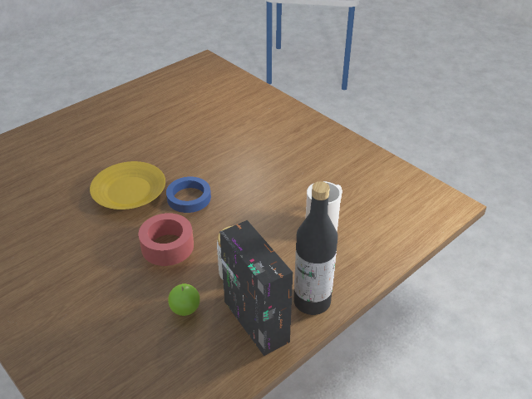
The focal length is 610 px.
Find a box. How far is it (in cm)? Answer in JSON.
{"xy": [257, 286], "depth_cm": 103.1}
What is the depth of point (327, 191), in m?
1.030
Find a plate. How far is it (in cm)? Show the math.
Pixel: (127, 185)
Opposite edges: (91, 185), (165, 185)
Apparent size = 165 − 91 = 74 px
Physical size ≈ 18.0 cm
Depth = focal length × physical size / apparent size = 610 × 18.0 / 74 = 148.4 cm
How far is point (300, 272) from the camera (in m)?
1.145
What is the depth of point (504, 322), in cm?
195.8
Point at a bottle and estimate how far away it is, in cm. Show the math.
Pixel: (315, 255)
Opposite edges: (296, 246), (336, 250)
Apparent size = √((336 − 296)² + (250 − 246)²) = 40 px
Physical size ≈ 7.3 cm
Depth = focal length × physical size / apparent size = 610 × 7.3 / 40 = 111.3 cm
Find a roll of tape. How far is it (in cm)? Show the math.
Pixel: (162, 229)
Opposite edges: (139, 242), (192, 236)
Apparent size = √((192 − 139)² + (242 − 236)²) = 53 px
Physical size ≈ 11.2 cm
Depth = focal length × physical size / apparent size = 610 × 11.2 / 53 = 128.9 cm
